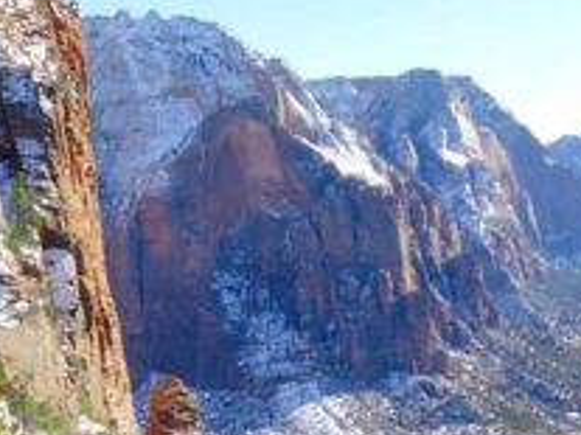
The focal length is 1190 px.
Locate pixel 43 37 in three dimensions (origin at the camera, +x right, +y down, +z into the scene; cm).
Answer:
(-932, -687, 4455)

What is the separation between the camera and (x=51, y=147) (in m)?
40.7

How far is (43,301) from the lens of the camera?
3455 cm

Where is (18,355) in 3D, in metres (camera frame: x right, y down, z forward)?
(-7.11, 3.62, 30.55)

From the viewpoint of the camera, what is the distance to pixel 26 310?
3233 centimetres

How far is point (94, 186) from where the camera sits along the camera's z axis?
160 ft

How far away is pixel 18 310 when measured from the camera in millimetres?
31883

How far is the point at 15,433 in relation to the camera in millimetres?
27879

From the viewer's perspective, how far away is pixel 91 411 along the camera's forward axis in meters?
34.9

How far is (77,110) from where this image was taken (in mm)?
45448

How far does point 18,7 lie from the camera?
44324mm
